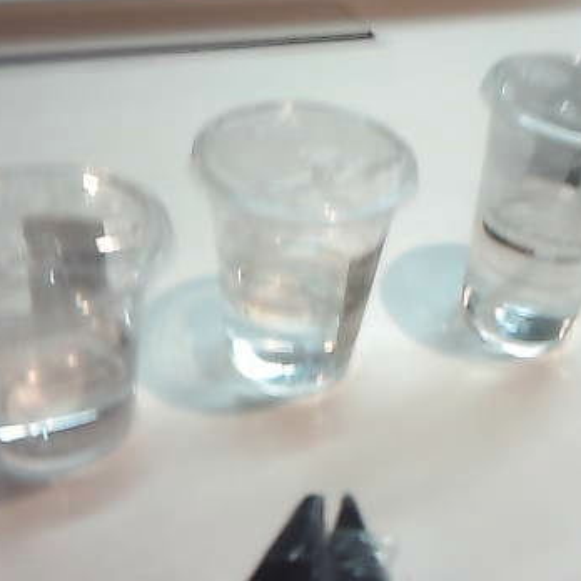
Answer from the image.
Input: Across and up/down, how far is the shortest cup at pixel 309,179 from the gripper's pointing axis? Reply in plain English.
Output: Move 3.1 centimetres to the left and 5.6 centimetres down.
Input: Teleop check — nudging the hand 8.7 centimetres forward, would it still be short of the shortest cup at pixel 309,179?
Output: Yes.
